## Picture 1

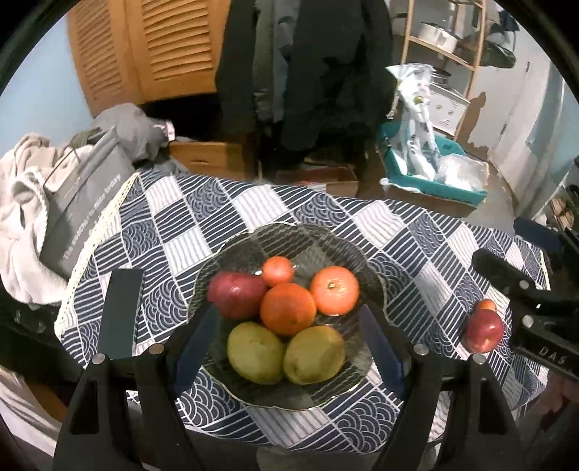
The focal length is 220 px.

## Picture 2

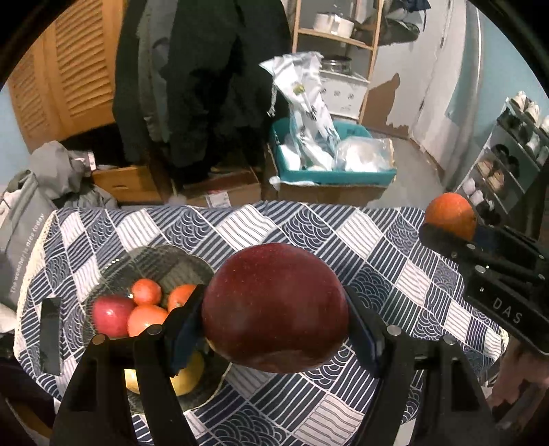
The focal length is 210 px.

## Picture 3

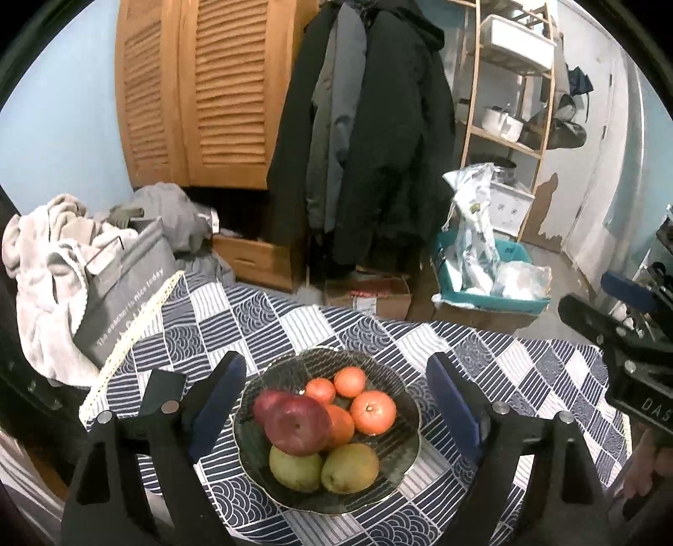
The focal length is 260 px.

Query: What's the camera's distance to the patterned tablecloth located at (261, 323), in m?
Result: Roughly 0.448 meters
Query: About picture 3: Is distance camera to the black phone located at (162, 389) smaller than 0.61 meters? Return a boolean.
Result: True
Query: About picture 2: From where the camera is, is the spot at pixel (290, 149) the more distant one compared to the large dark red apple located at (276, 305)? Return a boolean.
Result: True
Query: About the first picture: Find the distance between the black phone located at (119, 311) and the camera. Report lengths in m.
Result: Roughly 0.265 meters
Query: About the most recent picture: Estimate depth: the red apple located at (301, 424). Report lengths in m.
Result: Roughly 0.234 meters
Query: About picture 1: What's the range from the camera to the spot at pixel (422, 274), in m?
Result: Roughly 0.306 meters
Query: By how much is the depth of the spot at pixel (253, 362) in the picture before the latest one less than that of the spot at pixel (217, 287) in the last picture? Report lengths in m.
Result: 0.408 meters
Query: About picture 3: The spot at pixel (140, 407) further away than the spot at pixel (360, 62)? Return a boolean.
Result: False
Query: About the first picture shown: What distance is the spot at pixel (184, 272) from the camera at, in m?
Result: Roughly 0.319 meters
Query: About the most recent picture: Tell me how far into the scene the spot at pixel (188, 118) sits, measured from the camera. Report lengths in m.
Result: Roughly 0.594 meters
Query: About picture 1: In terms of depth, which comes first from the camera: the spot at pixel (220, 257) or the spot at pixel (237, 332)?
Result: The spot at pixel (237, 332)
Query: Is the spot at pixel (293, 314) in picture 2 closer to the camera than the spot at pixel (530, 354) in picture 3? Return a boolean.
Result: True
